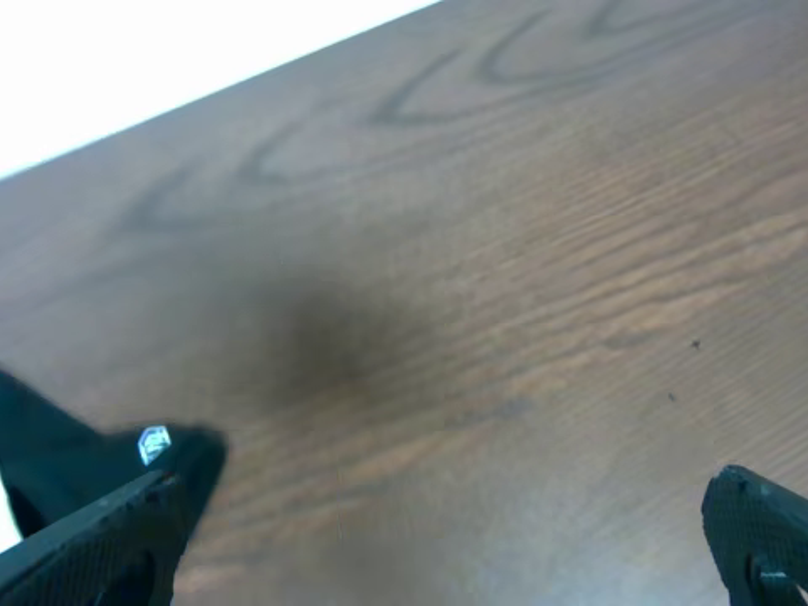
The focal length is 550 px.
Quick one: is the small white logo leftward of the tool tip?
yes
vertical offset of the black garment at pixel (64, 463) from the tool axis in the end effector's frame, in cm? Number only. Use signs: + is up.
-14.1
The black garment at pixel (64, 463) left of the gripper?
yes
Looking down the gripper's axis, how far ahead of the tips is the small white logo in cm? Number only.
17.1
